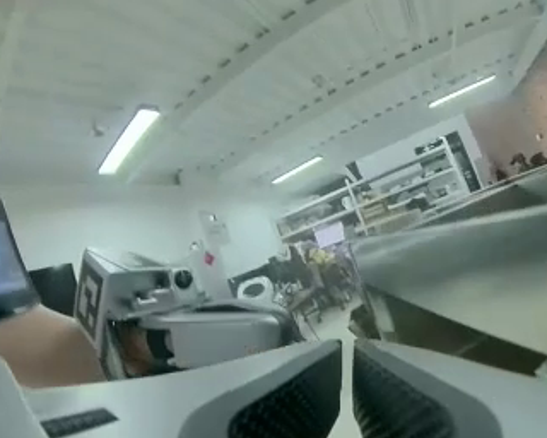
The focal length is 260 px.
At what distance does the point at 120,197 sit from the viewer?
138.24 inches

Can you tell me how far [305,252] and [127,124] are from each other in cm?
277.6

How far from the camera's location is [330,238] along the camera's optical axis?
157.76 inches

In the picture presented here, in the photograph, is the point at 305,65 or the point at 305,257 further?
the point at 305,257

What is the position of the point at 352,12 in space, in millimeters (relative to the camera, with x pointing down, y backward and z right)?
(-1800, -1786, 575)

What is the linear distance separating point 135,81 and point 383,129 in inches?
133.42

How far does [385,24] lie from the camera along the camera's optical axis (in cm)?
195.5

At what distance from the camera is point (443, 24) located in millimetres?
1931

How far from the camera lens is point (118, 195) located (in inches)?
137.93

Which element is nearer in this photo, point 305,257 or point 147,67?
point 147,67

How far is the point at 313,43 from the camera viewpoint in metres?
2.152

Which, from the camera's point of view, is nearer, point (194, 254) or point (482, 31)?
point (482, 31)

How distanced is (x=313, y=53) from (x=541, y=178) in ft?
8.610

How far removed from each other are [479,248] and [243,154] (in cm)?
416.1

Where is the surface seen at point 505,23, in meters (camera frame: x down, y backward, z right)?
(-2.301, -1.666, 2.451)

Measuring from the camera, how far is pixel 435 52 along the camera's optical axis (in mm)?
2270

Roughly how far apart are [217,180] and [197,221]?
2.729ft

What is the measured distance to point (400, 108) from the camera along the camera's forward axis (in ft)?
11.500

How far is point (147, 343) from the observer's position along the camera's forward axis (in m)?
0.189

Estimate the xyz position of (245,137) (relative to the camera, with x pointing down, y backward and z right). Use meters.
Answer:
(-1.186, -3.808, -0.445)

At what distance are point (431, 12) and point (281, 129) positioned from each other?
8.017 feet
